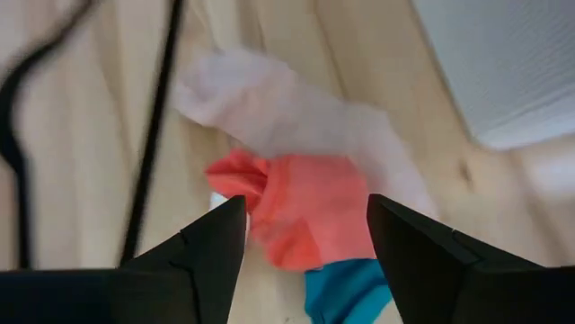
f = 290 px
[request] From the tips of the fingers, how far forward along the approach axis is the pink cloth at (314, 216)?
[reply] 3.4 inches
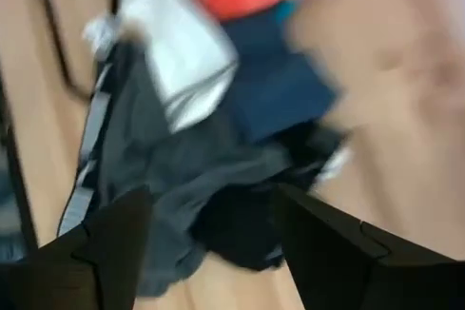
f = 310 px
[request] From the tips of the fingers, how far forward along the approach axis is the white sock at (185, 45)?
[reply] 9.2 inches
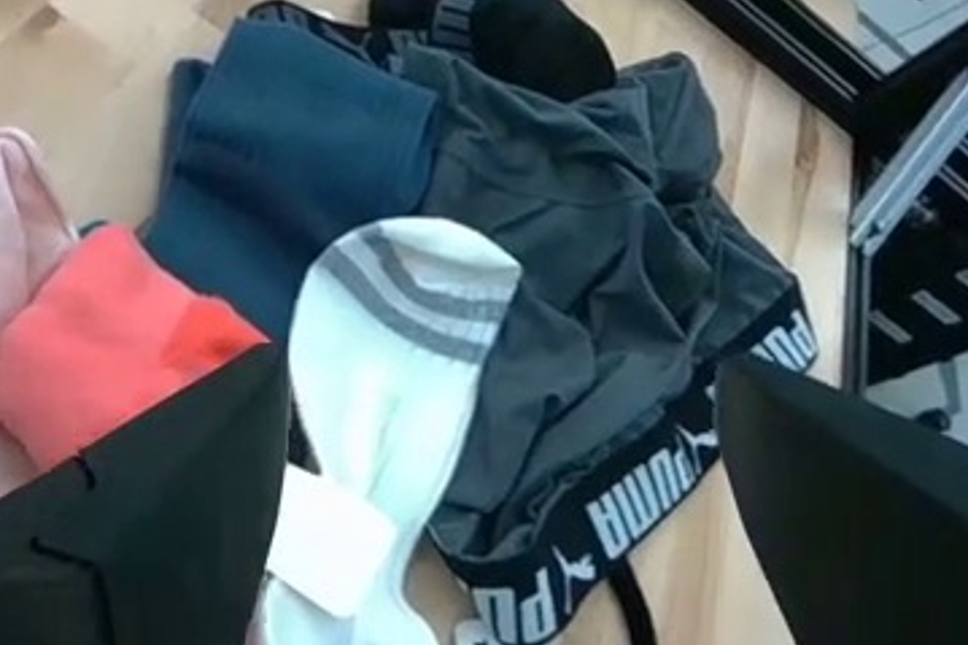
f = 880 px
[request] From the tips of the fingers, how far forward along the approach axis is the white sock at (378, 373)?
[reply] 7.8 inches
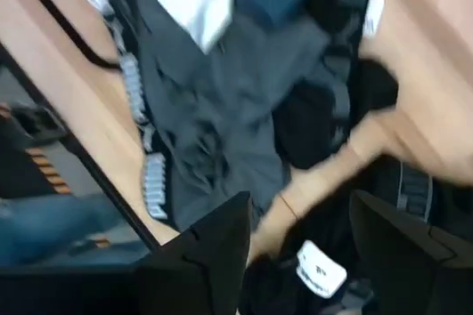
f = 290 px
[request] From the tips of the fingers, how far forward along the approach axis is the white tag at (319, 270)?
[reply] 4.3 inches
